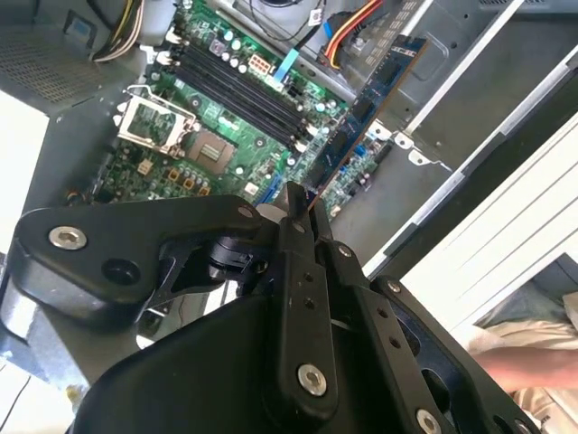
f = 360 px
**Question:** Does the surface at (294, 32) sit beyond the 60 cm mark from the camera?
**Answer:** no

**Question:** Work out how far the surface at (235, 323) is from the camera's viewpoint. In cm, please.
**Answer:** Approximately 7.6 cm.

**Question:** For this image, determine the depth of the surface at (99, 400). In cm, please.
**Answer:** About 5.1 cm from the camera.

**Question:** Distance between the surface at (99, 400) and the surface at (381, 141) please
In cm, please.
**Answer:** My estimate is 36.0 cm.

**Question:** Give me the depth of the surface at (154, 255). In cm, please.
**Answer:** I'd say 7.8 cm.

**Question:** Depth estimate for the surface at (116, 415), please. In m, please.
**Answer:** That's 0.050 m.

